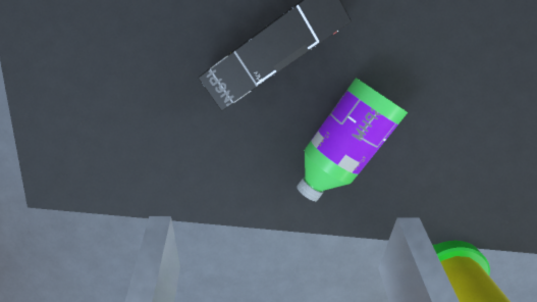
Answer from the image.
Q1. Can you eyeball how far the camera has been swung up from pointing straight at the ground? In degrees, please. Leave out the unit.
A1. 19

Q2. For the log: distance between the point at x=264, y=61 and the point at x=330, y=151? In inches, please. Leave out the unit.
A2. 4.7

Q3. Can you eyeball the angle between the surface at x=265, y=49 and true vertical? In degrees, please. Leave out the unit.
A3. 90

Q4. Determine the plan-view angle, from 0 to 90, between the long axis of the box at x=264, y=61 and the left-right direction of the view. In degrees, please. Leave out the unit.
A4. 33

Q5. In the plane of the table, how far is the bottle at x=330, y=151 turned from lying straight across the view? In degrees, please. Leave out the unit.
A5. 58

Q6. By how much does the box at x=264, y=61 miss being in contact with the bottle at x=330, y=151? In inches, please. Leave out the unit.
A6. 2.2

